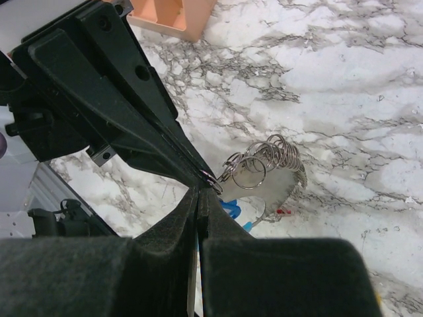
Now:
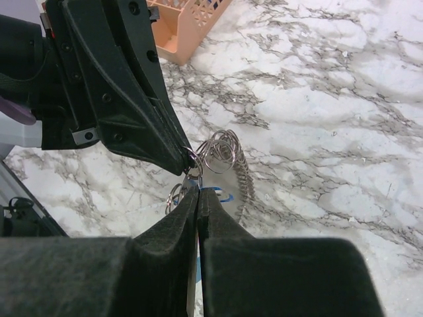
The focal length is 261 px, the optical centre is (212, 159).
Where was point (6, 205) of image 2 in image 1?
[59, 206]
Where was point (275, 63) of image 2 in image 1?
[300, 19]
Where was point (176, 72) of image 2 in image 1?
[191, 51]
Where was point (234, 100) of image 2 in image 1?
[256, 73]
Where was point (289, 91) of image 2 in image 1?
[319, 53]
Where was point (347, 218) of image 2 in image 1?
[402, 199]
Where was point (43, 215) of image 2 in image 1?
[90, 213]
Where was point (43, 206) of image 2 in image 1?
[89, 205]
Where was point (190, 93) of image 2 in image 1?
[208, 72]
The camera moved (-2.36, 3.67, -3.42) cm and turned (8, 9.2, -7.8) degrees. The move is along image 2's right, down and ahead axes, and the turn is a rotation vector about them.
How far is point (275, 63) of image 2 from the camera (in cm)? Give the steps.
In image 1: (300, 19)
Lens distortion: small
Without the rotation = (300, 19) rotated by (-8, -9.2, 7.8) degrees = (266, 77)
Disparity in y = 77 - 63 = 14 px
Pixels from centre = 77 - 159 = -82 px
Depth = (focal length × move down - pixels from centre × move ahead) / disparity = (261 × 3.67 - (-82) × (-3.42)) / 14 = (957.87 - 280.44) / 14 = 677.43 / 14 = 48.4 cm
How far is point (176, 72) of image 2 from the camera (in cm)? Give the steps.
In image 1: (191, 51)
Lens distortion: small
Without the rotation = (191, 51) rotated by (-8, -9.2, 7.8) degrees = (162, 85)
Disparity in x = 162 - 176 = -14 px
Pixels from centre = 162 - 212 = -50 px
Depth = (focal length × move right - pixels from centre × move ahead) / disparity = (261 × (-2.36) - (-50) × (-3.42)) / (-14) = (-615.96 - 171) / (-14) = -786.96 / (-14) = 56.2 cm
